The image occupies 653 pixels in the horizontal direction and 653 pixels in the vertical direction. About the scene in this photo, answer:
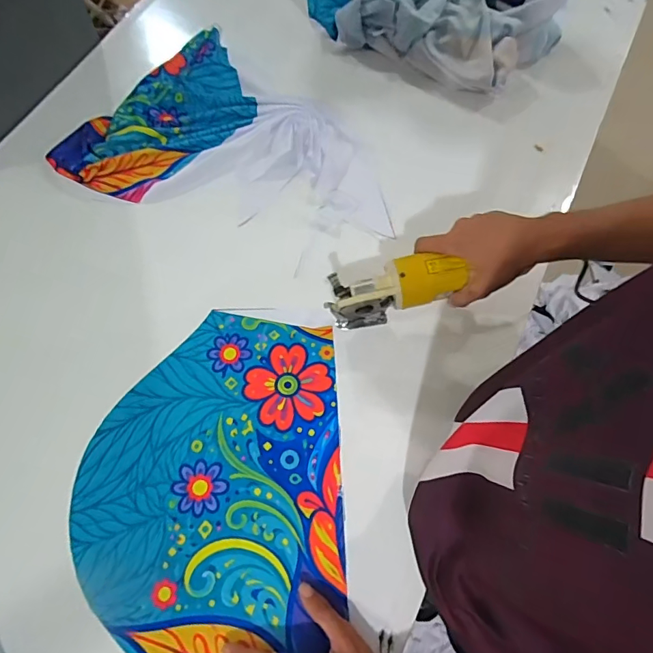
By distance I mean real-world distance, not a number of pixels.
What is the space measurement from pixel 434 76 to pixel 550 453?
64.2 cm

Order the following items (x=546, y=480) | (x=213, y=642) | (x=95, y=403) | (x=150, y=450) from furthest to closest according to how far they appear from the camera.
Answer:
(x=95, y=403)
(x=150, y=450)
(x=213, y=642)
(x=546, y=480)

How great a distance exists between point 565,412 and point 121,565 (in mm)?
457

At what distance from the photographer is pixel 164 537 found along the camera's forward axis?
489 millimetres

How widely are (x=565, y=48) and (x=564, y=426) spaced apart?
71.9cm

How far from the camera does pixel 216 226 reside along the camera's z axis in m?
0.637

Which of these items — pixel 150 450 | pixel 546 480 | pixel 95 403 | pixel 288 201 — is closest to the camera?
pixel 546 480

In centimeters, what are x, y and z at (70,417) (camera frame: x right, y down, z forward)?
(-33.3, 11.8, 58.6)

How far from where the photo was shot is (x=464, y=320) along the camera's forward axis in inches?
23.51

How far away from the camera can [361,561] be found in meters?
0.491

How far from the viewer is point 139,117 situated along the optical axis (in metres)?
0.686

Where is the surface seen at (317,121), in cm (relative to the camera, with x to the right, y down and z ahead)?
(-1.4, -31.4, 69.3)

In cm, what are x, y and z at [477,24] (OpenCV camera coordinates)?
(23.8, -47.5, 71.0)

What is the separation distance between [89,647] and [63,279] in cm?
44.9

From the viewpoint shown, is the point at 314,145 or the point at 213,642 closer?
the point at 213,642

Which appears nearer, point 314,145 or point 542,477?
point 542,477

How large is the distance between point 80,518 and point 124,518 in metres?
0.047

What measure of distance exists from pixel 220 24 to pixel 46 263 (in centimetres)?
49.1

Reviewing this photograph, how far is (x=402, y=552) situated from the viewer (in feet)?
1.637

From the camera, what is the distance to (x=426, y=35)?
0.712 meters

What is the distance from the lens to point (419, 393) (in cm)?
55.2

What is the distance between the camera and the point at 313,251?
634 millimetres

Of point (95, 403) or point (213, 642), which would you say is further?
point (95, 403)
